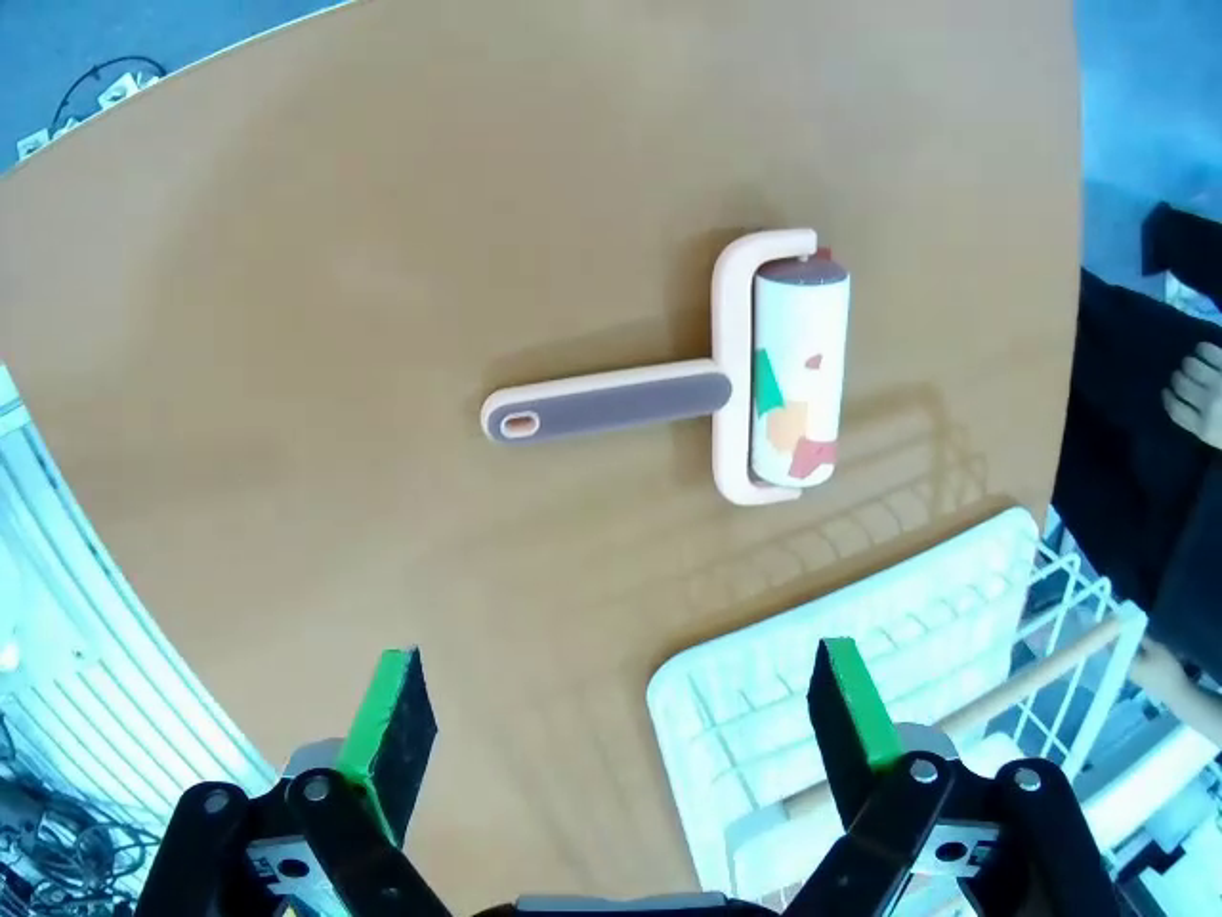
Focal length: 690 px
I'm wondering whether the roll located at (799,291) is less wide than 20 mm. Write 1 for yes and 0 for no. 0
